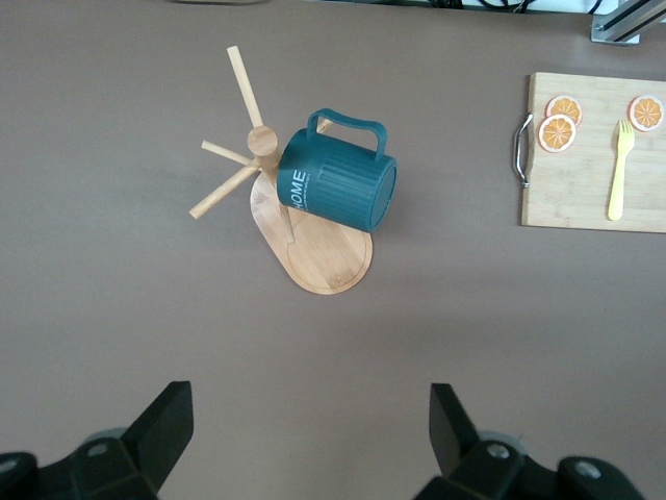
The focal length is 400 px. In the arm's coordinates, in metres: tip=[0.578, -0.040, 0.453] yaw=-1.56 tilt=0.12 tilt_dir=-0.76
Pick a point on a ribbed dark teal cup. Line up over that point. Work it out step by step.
Ribbed dark teal cup: pixel (334, 179)
Where the gripper would land: (306, 294)
Gap right in the picture: about 0.026 m
Gap up in the picture: about 0.129 m
Picture right, in the arm's axes = (cos(yaw), sin(yaw)) = (cos(-1.56), sin(-1.56)) = (0.011, -1.000)
Picture up, in the arm's axes = (-sin(yaw), cos(yaw)) = (1.000, 0.011)
Move = gap right * picture right + gap up * picture up = 0.026 * (0.011, -1.000) + 0.129 * (1.000, 0.011) = (0.129, -0.025) m
Target = tip + move = (0.578, -0.040) + (0.129, -0.025) = (0.707, -0.065) m
Length of the move = sqrt(0.129^2 + (-0.025)^2) = 0.131 m
Already lined up (within 0.02 m)? 0.131 >= 0.02, so no
